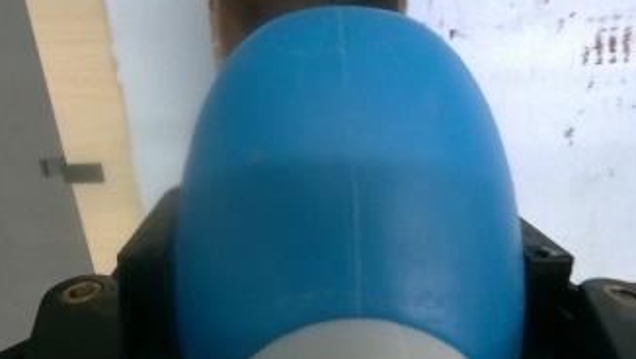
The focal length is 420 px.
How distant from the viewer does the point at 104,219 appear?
1.483ft

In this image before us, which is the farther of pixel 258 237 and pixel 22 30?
pixel 22 30

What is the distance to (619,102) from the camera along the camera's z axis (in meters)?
0.401

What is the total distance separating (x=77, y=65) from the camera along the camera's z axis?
396mm

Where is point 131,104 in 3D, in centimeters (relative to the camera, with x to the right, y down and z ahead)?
(-18.3, -7.4, 40.0)

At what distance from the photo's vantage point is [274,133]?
0.228 feet

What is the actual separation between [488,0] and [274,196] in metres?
0.373

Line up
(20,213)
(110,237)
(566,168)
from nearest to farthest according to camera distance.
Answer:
(566,168), (110,237), (20,213)

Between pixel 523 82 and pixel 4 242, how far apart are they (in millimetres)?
1371

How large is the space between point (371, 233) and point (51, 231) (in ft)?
4.394

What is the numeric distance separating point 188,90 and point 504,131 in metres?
0.298

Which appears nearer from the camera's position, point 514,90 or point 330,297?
point 330,297

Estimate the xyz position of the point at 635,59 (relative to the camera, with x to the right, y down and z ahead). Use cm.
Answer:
(27.2, -10.4, 38.9)

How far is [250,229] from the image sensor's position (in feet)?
0.216

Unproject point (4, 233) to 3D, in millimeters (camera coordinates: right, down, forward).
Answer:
(-912, 156, 1150)

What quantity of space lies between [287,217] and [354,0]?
0.209m

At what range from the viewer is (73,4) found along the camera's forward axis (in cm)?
37.8

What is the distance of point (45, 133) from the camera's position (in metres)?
1.059

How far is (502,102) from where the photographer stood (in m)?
0.399

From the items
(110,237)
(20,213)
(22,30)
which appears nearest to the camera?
(110,237)

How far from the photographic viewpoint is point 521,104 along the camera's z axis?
1.311 ft

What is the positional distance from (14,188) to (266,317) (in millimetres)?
1341

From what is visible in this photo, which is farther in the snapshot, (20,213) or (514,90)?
(20,213)
